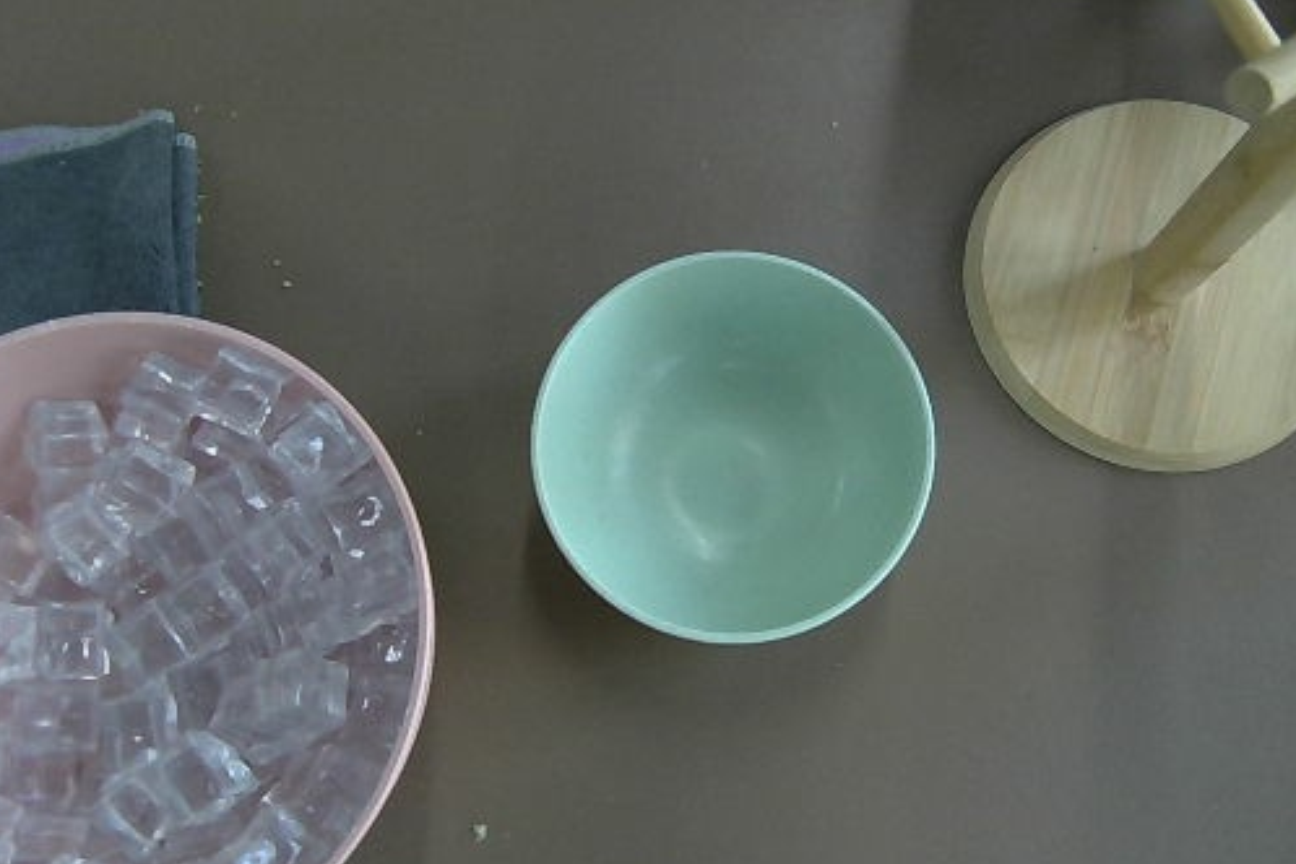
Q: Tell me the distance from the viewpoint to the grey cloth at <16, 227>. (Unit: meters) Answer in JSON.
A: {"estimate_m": 0.471}
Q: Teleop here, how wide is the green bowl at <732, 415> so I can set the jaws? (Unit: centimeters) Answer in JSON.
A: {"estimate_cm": 13.3}
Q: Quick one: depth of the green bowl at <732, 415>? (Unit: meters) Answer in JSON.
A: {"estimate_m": 0.446}
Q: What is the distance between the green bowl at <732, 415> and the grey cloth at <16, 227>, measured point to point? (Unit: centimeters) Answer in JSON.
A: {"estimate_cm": 29.1}
